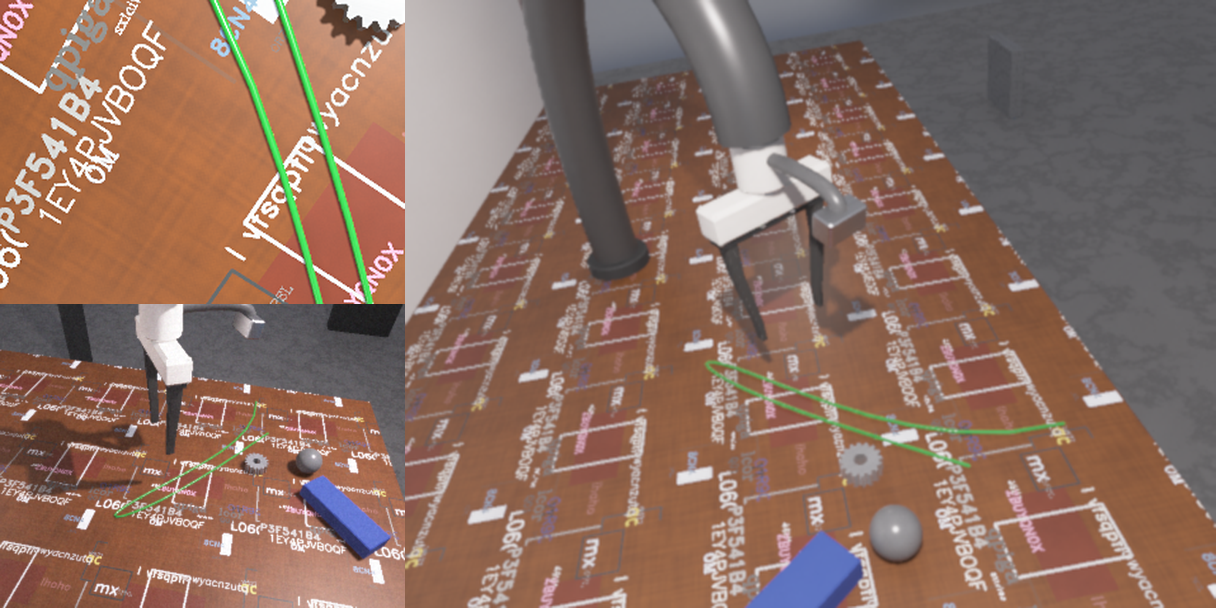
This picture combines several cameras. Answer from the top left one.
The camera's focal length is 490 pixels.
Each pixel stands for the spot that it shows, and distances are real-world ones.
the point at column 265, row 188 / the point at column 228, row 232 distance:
1.1 inches
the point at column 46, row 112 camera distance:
9.3 inches
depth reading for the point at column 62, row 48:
9.1 inches
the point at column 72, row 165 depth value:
9.4 inches
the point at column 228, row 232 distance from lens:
9.1 inches
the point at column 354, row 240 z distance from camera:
8.6 inches
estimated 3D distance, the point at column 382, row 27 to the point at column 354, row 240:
3.8 inches
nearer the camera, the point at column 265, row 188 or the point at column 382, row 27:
the point at column 382, row 27
